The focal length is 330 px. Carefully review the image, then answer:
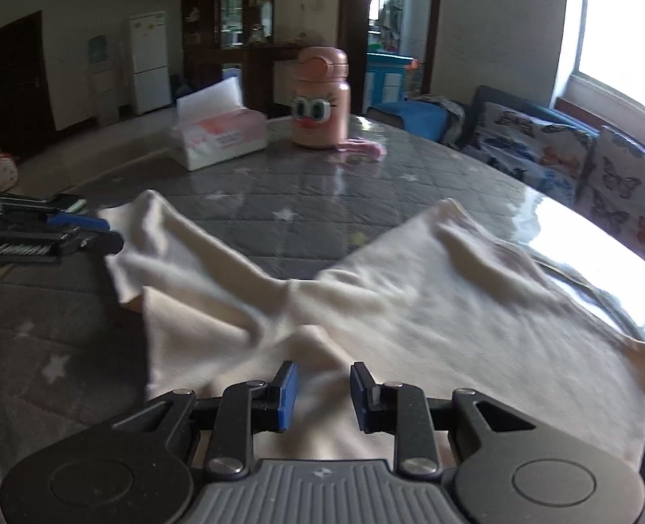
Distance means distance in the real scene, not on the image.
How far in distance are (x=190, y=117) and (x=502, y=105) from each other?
1.568 m

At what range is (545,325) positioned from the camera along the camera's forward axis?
0.211 meters

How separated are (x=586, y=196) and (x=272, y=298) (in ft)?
4.940

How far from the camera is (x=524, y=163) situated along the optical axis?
1.212 m

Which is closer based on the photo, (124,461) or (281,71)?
(124,461)

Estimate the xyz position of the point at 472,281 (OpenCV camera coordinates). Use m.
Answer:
(0.119, 0.014, 0.244)

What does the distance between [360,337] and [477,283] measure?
11.5 centimetres

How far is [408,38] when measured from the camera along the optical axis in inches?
117.64

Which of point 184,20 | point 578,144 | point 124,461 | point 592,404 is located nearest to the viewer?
point 124,461

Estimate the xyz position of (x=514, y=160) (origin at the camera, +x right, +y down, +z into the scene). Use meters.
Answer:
(0.841, -0.464, 1.240)

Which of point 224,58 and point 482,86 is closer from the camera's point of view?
point 482,86

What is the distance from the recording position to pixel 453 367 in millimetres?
184

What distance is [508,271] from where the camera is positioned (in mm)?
249

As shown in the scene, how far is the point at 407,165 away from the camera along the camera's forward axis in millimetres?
426

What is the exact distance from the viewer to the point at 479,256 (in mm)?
257

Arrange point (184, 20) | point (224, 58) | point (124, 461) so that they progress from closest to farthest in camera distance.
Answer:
point (124, 461) → point (224, 58) → point (184, 20)

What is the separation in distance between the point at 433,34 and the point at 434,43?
0.066 m

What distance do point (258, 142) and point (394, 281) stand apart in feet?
0.974

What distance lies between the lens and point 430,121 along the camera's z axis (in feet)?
4.292

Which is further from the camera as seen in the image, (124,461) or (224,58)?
(224,58)

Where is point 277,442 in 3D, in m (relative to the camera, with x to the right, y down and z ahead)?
(-0.022, 0.088, 0.144)

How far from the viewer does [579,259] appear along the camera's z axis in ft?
0.949

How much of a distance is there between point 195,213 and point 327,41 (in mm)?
2416
